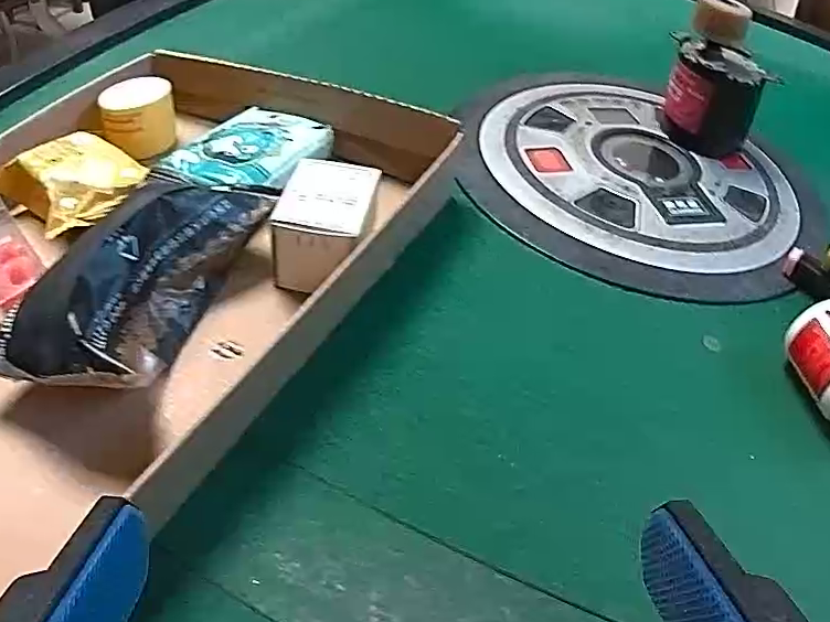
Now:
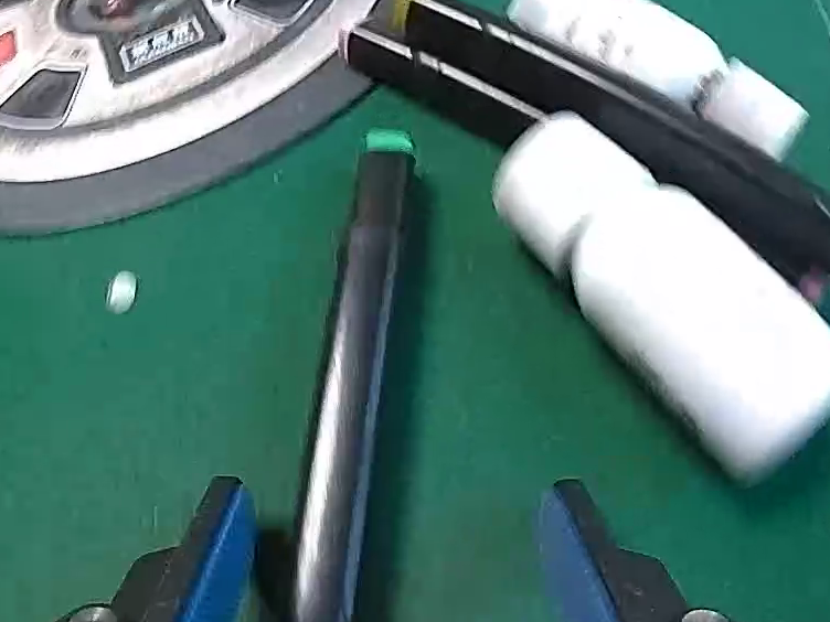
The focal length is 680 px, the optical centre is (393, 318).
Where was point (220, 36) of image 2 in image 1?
[722, 218]
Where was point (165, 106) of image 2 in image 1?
[702, 247]
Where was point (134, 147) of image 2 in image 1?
[691, 264]
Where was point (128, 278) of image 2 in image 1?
[713, 337]
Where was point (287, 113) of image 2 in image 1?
[774, 278]
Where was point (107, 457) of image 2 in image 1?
[722, 424]
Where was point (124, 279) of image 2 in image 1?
[710, 337]
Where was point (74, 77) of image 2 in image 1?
[629, 203]
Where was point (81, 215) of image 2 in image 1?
[671, 293]
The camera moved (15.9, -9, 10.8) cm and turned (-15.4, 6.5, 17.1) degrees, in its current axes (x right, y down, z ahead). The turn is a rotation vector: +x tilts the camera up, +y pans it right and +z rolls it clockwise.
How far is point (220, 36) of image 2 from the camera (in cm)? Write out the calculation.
Same point in image 1: (722, 218)
Lens distortion: too large to triangulate
Estimated depth ≈ 20.4 cm
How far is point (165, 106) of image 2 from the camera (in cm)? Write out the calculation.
Same point in image 1: (702, 247)
Lens distortion: too large to triangulate
Estimated depth ≈ 19.1 cm
